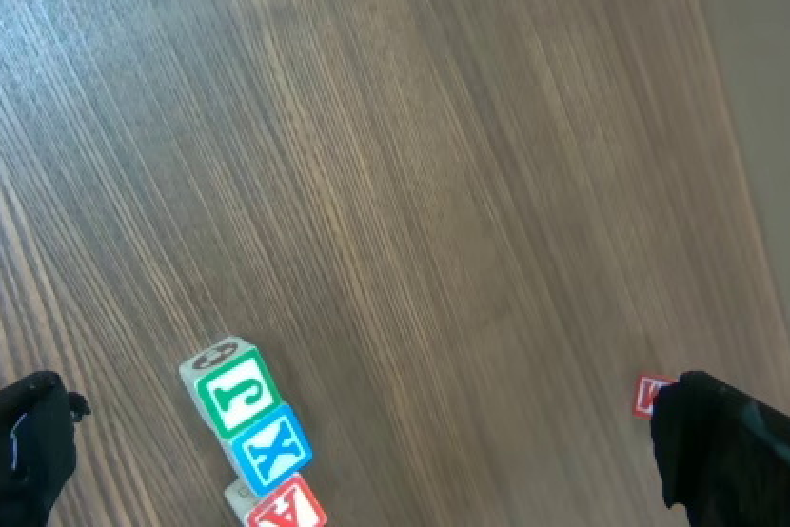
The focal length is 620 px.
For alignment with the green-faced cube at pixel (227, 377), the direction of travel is left.
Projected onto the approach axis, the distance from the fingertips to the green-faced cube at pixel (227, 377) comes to 125 mm.
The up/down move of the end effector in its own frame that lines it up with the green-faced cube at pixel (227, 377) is 112 mm down.
